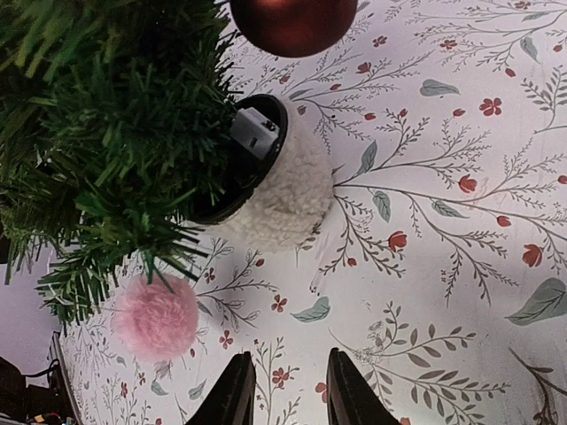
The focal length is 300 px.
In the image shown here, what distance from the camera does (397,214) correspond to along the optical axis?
0.172m

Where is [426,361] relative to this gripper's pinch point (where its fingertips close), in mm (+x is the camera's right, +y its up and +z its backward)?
(69, -22, -32)

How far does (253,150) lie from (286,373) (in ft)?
0.442

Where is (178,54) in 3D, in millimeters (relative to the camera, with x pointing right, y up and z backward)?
(-44, 64, -108)

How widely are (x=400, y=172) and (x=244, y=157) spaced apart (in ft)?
0.319

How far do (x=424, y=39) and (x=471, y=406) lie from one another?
0.886 feet

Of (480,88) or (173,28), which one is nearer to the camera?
(173,28)

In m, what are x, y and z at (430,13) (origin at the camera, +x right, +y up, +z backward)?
(0.140, 0.190, -0.225)

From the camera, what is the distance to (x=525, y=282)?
11.0 centimetres

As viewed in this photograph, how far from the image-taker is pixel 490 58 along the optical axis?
16.8 centimetres

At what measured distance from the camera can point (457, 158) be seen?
0.526 ft

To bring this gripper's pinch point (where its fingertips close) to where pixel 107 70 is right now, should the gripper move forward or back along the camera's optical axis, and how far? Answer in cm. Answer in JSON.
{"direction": "back", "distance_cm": 1.9}

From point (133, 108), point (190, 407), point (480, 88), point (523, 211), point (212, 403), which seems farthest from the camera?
point (190, 407)

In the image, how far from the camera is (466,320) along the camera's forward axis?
0.402ft

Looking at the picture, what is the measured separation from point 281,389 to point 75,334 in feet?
1.504

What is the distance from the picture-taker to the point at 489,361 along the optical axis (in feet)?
0.348

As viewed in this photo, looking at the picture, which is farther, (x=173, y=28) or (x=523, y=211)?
(x=523, y=211)

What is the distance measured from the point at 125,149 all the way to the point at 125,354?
30.3 cm

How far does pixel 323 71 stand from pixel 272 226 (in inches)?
7.64

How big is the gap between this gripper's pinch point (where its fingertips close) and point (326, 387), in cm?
7.7

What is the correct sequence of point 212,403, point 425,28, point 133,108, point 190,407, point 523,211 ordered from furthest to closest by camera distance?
point 425,28 → point 190,407 → point 523,211 → point 133,108 → point 212,403

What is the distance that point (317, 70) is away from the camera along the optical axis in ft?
0.954

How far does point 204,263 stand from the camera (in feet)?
0.868

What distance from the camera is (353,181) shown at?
20.3cm

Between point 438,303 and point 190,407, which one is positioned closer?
point 438,303

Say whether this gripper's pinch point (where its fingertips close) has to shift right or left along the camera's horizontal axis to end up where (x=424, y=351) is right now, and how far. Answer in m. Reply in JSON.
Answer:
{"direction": "right", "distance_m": 0.068}

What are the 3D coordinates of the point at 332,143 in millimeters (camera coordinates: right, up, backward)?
(37, 53, -231)
